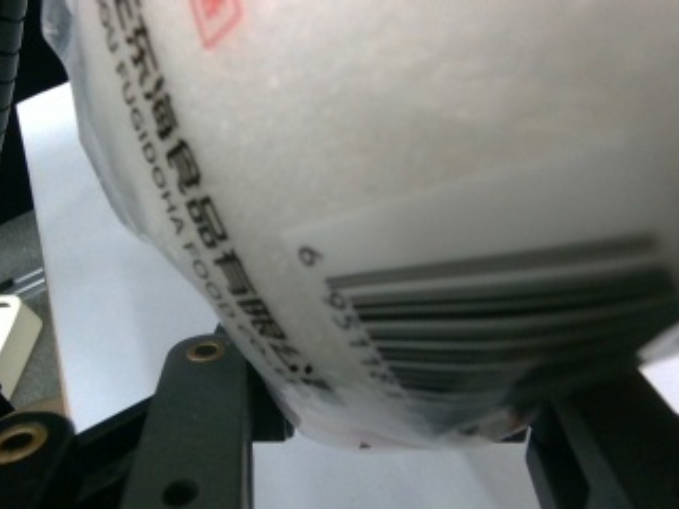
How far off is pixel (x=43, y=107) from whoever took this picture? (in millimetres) It's roughly 319 mm from the lens.
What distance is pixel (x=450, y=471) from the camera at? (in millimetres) Depth: 142 mm.
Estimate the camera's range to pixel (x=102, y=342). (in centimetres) Somewhere near 19.3 cm.
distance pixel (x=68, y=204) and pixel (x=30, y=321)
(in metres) Looks like 0.976 m.
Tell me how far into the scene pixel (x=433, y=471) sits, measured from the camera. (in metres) It's about 0.143 m away.
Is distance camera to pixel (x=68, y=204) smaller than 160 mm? No.
